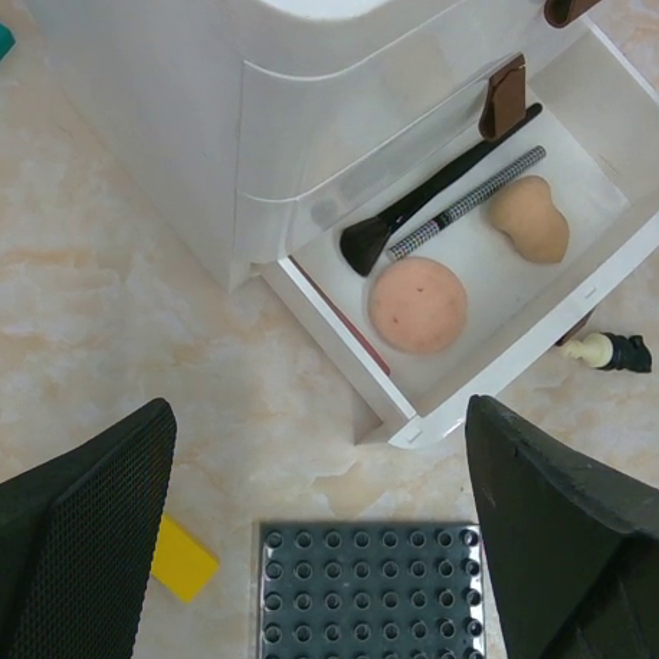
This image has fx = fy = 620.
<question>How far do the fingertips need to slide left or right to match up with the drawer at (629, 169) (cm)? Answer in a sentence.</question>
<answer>The sideways correction needed to align the end effector with the drawer at (629, 169) is 20.1 centimetres right.</answer>
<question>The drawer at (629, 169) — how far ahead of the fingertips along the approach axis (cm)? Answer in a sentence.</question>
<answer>Along the gripper's pointing direction, the drawer at (629, 169) lies ahead of the fingertips by 25.9 centimetres.</answer>
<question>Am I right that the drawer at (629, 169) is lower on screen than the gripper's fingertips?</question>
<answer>No.</answer>
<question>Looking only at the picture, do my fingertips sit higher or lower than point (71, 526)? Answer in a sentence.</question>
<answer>The fingertips are higher in the picture.</answer>
